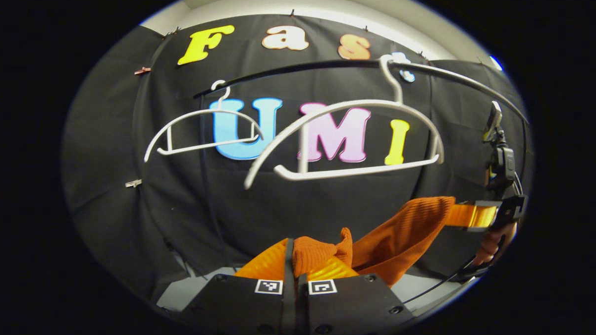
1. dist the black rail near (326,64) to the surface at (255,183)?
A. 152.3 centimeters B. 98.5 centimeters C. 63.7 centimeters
C
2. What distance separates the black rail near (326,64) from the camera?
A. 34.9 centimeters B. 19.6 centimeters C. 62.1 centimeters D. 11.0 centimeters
B
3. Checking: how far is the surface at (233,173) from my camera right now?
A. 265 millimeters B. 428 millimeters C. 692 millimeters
C
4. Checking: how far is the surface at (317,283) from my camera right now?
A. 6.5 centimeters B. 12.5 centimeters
A
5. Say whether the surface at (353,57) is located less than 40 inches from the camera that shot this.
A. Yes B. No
A
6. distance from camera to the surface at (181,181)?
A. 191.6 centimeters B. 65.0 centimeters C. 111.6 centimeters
B
